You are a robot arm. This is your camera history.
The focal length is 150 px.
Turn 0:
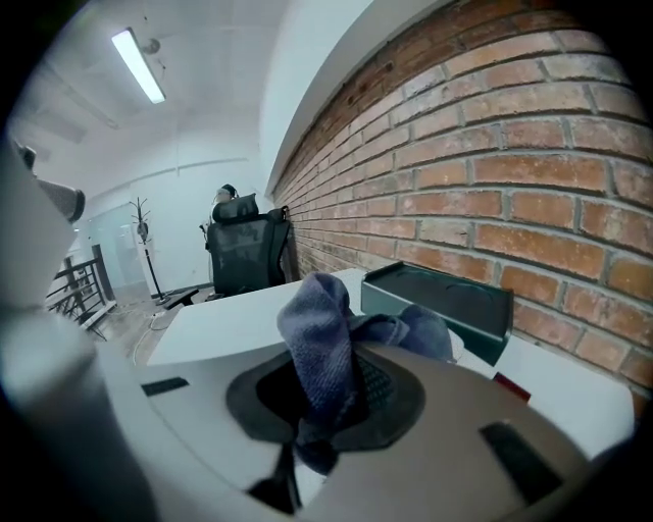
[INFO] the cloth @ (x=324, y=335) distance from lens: 7.4 cm.
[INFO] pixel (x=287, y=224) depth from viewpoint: 140.1 cm.
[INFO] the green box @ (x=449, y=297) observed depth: 20.7 cm.
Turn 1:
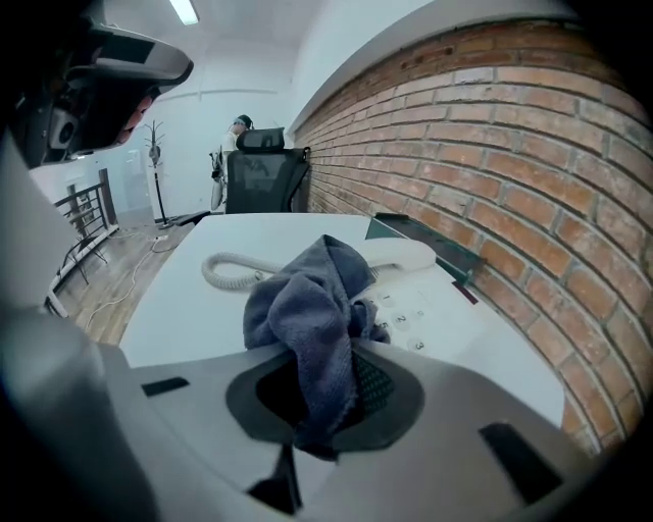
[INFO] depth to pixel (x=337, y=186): 87.8 cm.
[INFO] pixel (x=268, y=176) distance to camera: 88.9 cm.
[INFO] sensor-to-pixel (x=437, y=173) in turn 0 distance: 25.5 cm.
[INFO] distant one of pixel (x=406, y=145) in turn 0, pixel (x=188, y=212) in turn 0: Pixel (x=188, y=212) in turn 0.
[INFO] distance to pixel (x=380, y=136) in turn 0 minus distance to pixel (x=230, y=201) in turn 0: -55.7 cm.
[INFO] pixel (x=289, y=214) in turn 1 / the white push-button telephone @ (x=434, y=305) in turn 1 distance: 49.9 cm.
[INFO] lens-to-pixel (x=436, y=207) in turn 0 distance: 27.7 cm.
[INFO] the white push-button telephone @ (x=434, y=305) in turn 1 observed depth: 13.9 cm.
